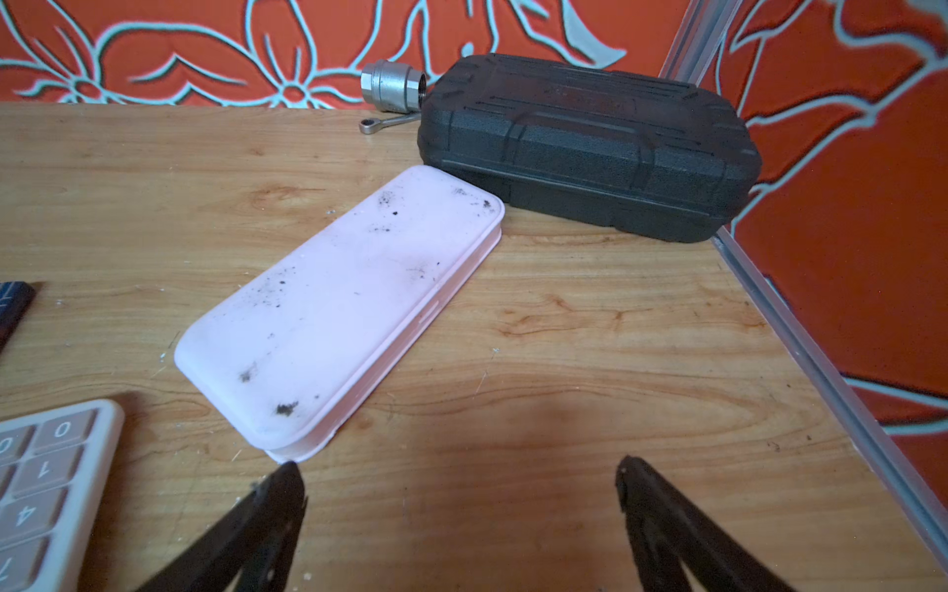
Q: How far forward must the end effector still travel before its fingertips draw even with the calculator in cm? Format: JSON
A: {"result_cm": 4.3}
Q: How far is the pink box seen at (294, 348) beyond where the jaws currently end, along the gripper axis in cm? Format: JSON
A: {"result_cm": 7.3}
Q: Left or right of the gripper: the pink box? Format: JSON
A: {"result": "left"}
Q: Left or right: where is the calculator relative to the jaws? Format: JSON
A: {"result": "left"}
